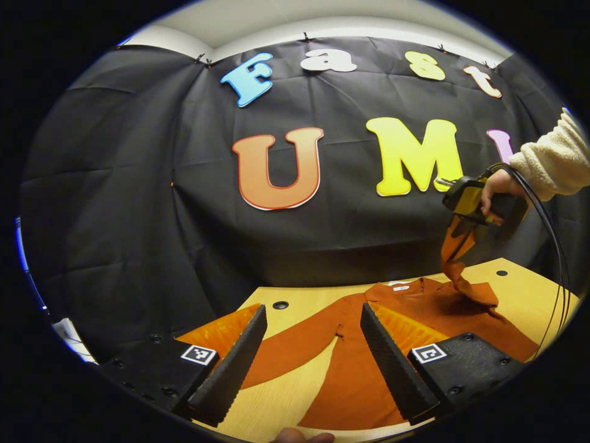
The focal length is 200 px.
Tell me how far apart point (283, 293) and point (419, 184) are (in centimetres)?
62.8

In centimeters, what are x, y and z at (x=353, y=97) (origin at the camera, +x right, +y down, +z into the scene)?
(20.3, -53.9, 58.5)

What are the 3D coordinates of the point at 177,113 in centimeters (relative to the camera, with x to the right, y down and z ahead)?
(-57.2, -57.1, 67.1)

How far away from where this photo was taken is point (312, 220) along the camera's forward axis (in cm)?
62.2

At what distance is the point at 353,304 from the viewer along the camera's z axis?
1.683ft

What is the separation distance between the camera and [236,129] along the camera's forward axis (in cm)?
69.9

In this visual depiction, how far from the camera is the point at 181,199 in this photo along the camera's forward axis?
0.70 meters

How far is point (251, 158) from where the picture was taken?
26.47 inches

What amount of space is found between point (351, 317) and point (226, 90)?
1146 millimetres

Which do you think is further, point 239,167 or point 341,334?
point 239,167

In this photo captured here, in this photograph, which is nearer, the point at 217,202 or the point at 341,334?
the point at 341,334

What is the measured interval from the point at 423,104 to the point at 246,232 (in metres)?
0.88

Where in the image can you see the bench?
(287, 394)

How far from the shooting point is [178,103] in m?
0.66

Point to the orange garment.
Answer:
[354,368]

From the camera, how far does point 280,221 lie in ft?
2.10

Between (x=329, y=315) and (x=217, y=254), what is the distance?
1.634 feet

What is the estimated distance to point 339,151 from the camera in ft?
1.97
